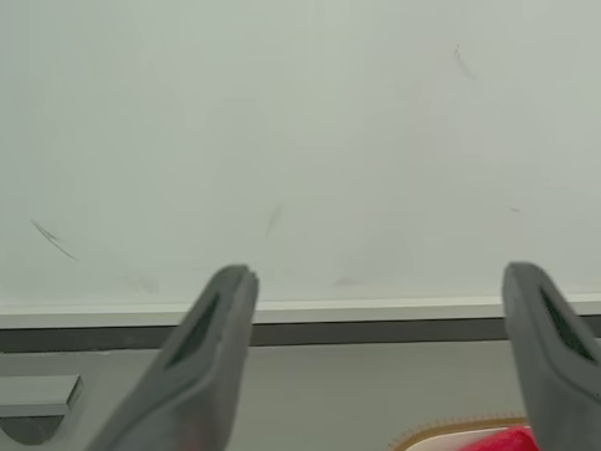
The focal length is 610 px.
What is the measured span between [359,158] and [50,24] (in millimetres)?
330

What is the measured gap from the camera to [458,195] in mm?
670

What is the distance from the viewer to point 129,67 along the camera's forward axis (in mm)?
624

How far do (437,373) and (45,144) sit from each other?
52.1 cm

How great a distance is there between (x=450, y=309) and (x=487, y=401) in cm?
12.0

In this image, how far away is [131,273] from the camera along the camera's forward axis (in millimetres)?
765

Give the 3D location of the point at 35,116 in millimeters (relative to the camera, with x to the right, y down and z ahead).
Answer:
(-273, -114, 660)

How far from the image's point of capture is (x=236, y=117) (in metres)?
0.642

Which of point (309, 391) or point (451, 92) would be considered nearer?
point (451, 92)

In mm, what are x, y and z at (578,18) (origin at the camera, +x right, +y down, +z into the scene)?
(267, -200, 555)

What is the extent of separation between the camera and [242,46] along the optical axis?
602 mm

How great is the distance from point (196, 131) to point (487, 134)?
308 mm

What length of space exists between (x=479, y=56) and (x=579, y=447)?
1.862 feet

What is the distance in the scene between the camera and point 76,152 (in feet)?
2.233

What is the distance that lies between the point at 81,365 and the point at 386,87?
52.6 cm

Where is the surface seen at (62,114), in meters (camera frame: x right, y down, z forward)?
(-0.244, -0.115, 0.658)

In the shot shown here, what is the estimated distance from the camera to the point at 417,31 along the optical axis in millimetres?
578

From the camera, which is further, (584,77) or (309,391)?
(309,391)

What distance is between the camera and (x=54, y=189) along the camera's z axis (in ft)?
2.321

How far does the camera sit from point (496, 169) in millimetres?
649
